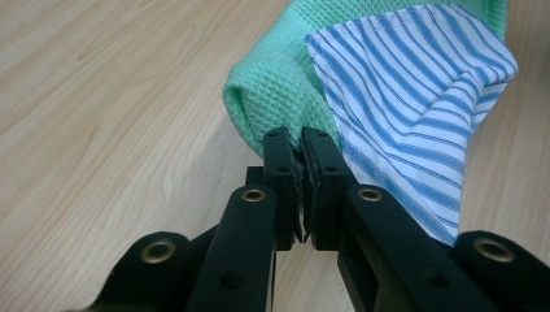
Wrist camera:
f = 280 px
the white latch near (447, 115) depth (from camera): not visible
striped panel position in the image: (415, 91)
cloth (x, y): (273, 91)
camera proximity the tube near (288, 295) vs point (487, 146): not visible
